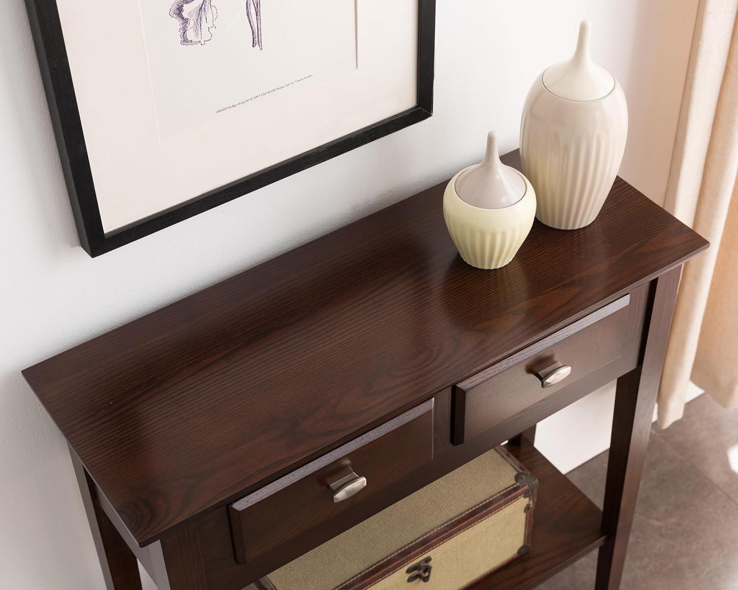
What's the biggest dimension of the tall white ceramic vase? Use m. 0.31
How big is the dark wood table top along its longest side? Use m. 0.92
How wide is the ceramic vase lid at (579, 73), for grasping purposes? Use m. 0.09
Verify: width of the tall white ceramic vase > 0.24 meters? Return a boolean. false
